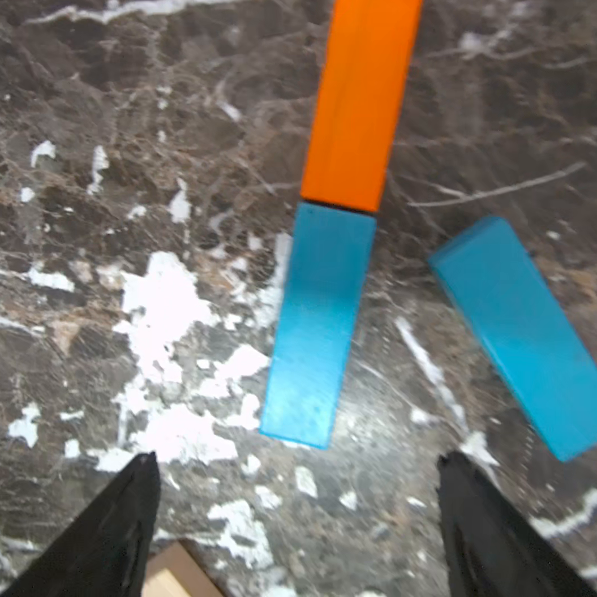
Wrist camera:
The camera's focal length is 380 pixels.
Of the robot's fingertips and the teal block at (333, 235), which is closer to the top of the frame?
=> the teal block at (333, 235)
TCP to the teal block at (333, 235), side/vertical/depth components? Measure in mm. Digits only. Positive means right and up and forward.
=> +12, +32, +66
